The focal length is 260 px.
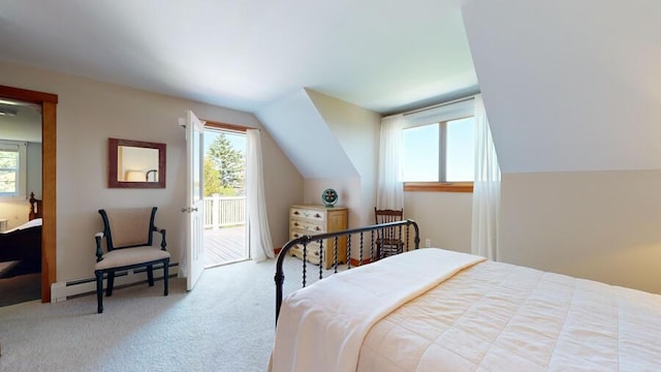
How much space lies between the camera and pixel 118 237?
2.92 m

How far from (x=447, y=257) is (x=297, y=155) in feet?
10.3

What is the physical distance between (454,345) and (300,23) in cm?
206

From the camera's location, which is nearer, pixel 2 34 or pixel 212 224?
pixel 2 34

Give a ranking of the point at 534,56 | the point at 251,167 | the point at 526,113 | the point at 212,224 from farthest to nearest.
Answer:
the point at 212,224 → the point at 251,167 → the point at 526,113 → the point at 534,56

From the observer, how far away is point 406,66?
8.26 feet

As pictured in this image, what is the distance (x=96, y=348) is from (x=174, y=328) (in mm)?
485

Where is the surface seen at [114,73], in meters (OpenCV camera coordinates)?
(-2.28, -1.18, 2.74)

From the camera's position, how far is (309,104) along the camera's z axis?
3283 mm

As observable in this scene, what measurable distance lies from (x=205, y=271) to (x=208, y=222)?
118 inches

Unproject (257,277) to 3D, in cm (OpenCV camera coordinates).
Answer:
(-95, 119, 339)

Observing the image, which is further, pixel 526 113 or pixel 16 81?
pixel 16 81

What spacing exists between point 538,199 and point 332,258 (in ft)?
8.31

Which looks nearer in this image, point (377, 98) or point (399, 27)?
point (399, 27)

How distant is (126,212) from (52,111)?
1232 mm

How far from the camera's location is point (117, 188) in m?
3.06

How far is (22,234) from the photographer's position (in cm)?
283

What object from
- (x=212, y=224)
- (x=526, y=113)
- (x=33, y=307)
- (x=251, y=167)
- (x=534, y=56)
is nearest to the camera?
(x=534, y=56)

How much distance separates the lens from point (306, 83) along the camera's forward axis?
2971 millimetres

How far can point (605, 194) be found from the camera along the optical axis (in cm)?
204

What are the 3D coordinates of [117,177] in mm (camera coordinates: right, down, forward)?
(-2502, -103, 3047)

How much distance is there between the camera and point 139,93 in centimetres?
318

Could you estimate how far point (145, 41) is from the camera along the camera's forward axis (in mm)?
2113
